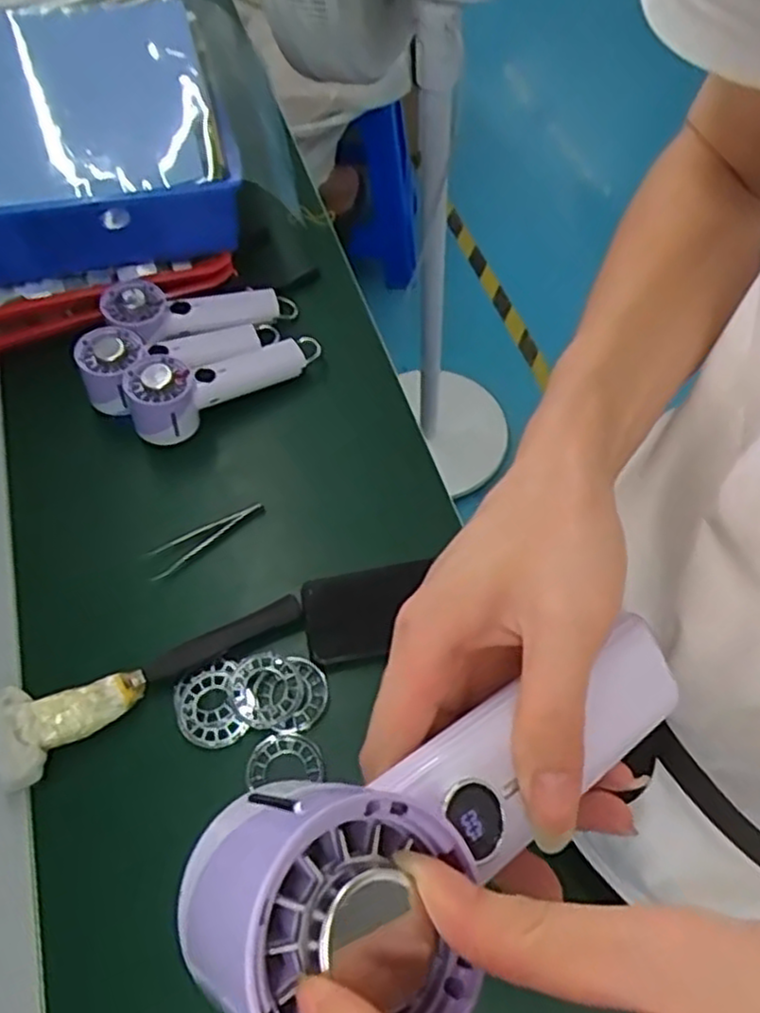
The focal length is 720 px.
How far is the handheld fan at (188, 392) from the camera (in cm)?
73.8
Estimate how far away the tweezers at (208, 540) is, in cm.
65.9
